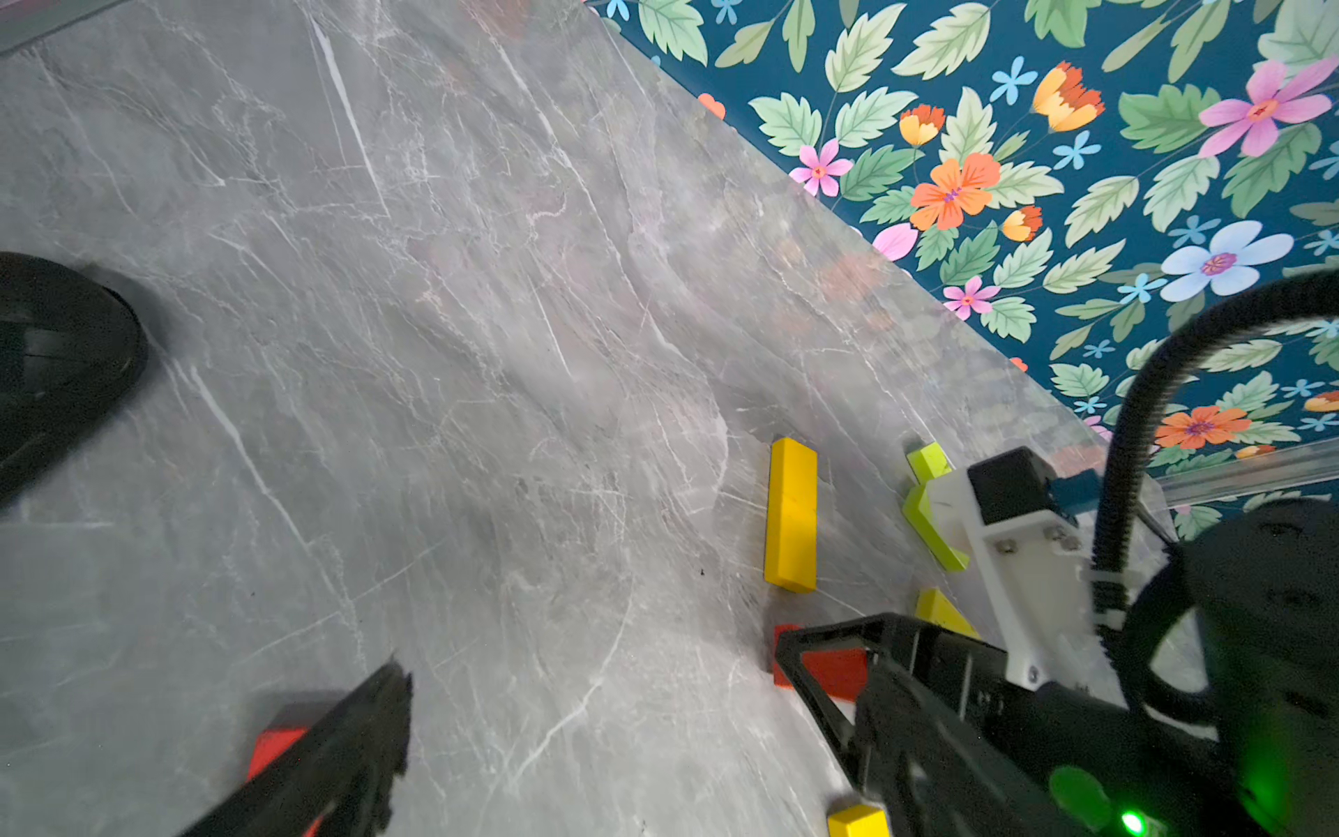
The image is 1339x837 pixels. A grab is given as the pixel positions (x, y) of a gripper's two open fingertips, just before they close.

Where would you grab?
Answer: [[745, 507], [823, 552]]

